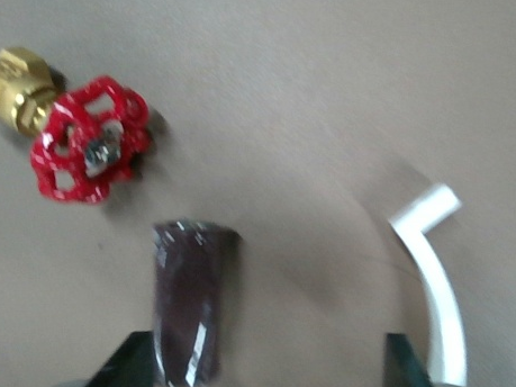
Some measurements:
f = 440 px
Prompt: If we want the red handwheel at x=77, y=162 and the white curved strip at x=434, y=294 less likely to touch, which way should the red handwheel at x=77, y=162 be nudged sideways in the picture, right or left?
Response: left

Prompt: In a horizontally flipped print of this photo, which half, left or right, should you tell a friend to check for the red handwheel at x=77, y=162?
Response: right

